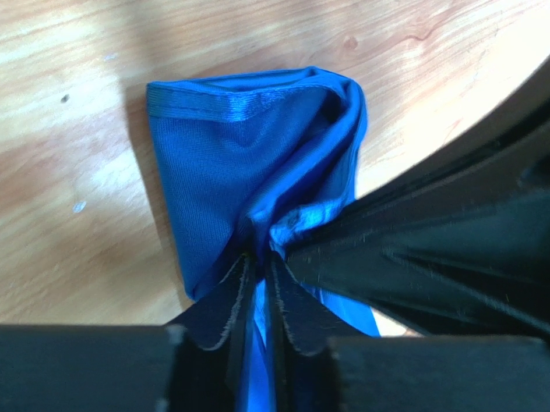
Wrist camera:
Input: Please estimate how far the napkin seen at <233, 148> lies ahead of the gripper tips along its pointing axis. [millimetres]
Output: 21
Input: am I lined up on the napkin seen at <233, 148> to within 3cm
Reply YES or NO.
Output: NO
